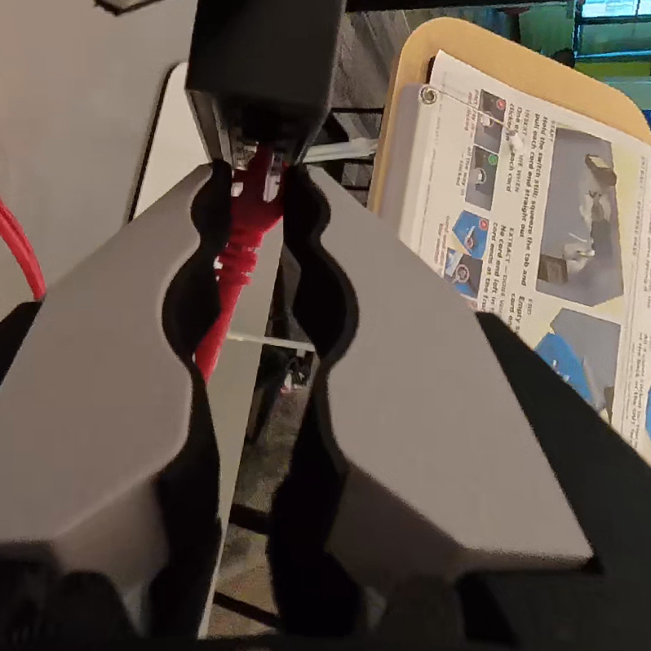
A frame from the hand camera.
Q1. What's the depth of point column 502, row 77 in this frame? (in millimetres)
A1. approx. 463 millimetres

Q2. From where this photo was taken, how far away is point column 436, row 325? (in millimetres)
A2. approx. 95 millimetres

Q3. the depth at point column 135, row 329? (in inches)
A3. approx. 3.5 inches

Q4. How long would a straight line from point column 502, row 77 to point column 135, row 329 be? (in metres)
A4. approx. 0.441 metres

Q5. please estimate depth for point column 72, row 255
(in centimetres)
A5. approx. 37.7 centimetres

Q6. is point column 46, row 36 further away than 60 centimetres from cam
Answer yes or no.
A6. no

